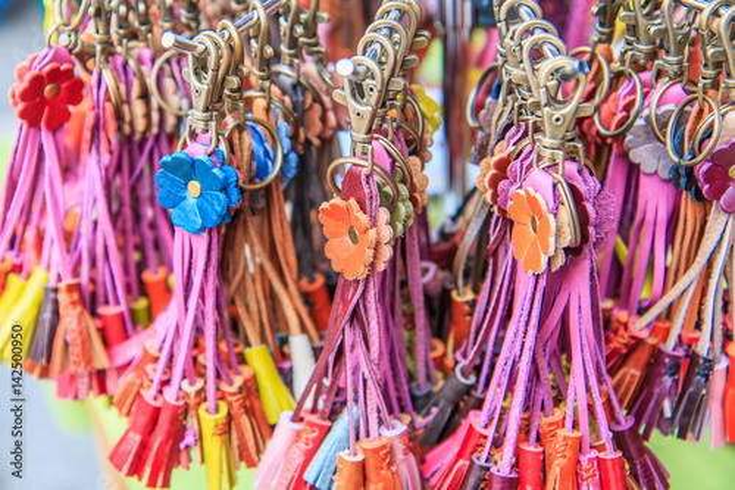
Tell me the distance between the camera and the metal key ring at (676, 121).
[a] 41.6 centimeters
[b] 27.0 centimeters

a

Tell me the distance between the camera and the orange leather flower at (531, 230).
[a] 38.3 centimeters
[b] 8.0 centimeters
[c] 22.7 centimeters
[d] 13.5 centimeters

a

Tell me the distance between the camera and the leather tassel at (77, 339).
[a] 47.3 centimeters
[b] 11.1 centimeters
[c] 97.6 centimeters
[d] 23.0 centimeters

a

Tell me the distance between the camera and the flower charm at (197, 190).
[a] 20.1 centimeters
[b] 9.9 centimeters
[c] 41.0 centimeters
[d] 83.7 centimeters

c

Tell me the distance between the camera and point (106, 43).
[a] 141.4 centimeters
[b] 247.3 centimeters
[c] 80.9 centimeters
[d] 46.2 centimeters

d

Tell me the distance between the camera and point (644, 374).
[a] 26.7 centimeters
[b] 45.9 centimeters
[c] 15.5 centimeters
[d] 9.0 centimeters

b

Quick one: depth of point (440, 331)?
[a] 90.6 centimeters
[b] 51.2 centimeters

b

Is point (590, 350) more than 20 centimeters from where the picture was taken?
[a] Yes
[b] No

a

